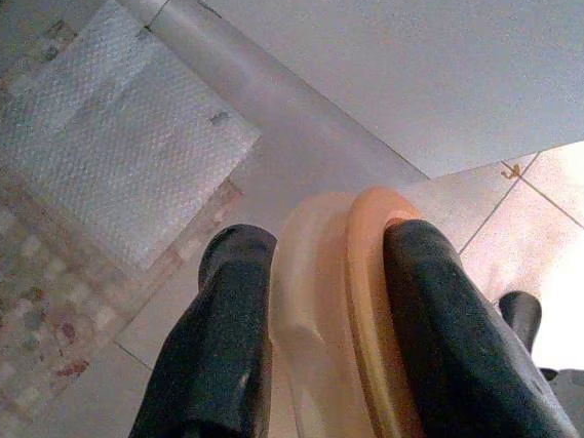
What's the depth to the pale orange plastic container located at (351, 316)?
68 millimeters.
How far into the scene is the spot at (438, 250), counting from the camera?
Maybe 72 millimeters.
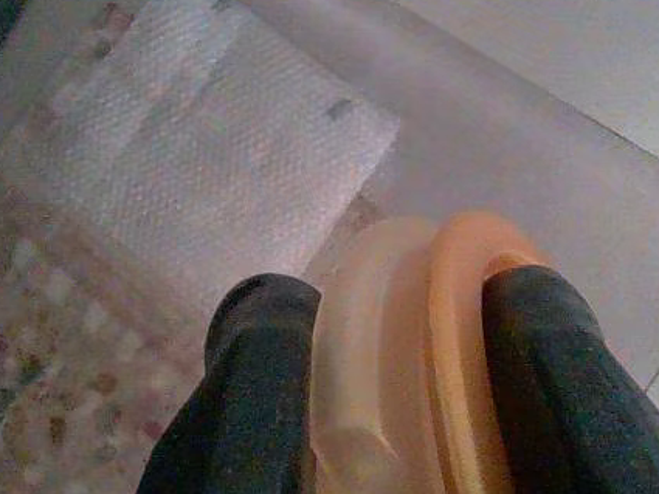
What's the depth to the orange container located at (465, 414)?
65 millimeters.
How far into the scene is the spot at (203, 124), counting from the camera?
Maybe 641 millimeters.
